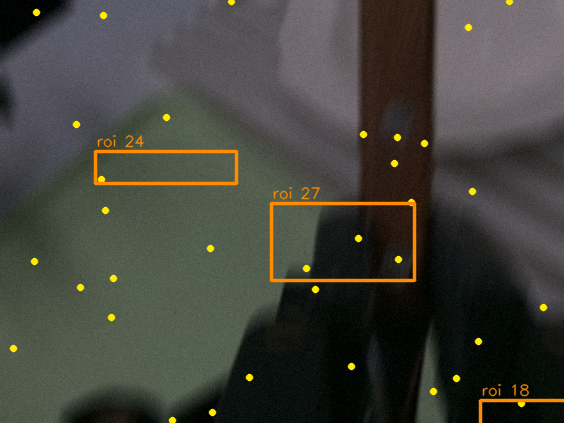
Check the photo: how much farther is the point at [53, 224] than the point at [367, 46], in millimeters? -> 257 millimeters.
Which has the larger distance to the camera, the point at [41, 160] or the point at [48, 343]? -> The point at [41, 160].
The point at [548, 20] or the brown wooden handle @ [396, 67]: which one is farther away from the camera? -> The point at [548, 20].
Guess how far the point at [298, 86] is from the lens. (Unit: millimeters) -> 272 millimeters.
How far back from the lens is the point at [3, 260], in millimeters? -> 338 millimeters.
